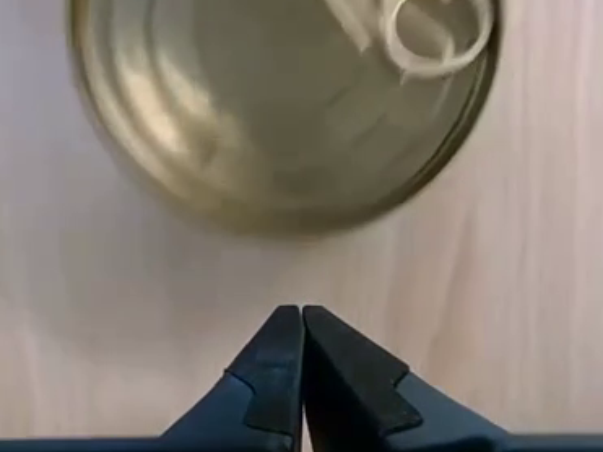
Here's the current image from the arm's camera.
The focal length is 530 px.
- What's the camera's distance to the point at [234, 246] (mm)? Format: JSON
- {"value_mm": 131}
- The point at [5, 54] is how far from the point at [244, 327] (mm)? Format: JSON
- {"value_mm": 91}
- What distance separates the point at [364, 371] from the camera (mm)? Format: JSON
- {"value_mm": 75}
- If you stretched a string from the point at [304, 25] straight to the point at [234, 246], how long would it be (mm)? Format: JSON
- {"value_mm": 54}
